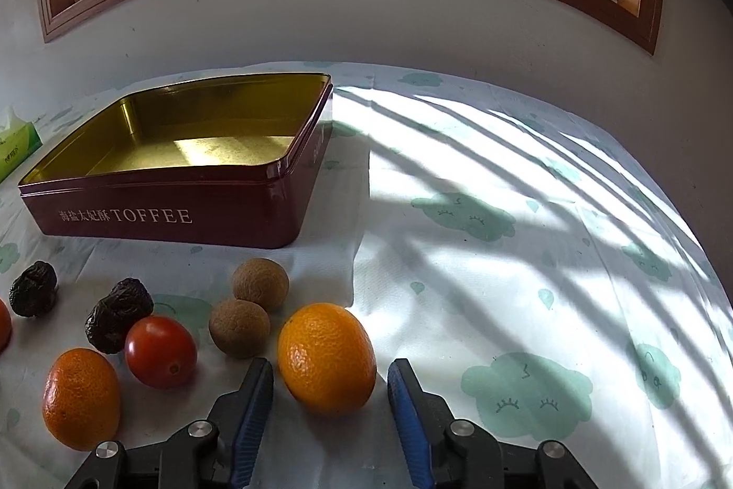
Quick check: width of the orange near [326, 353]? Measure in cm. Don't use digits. Three centimetres
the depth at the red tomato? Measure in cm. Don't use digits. Eleven centimetres
